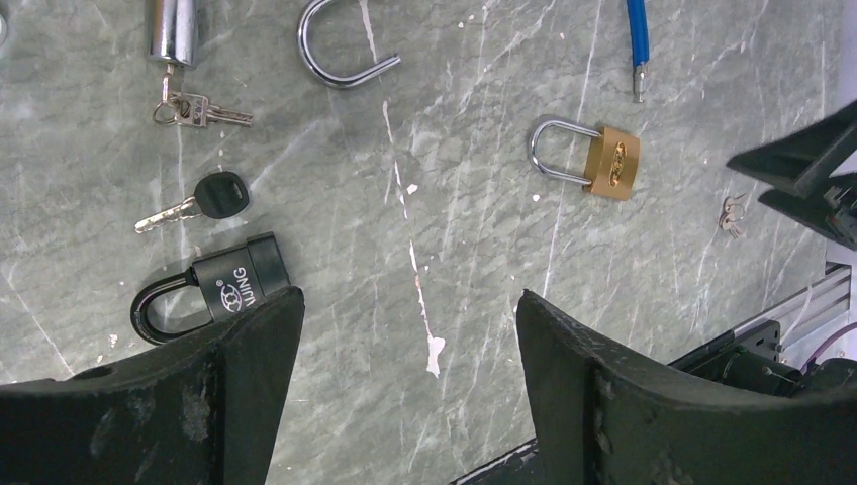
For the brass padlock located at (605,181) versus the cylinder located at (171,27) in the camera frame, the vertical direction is down.
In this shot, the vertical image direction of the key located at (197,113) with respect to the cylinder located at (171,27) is down.
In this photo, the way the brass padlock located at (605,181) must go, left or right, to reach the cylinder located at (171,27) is left.
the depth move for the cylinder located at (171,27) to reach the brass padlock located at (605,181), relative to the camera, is farther
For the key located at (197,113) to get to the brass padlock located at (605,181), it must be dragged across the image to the right.
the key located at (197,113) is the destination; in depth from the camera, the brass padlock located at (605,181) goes closer
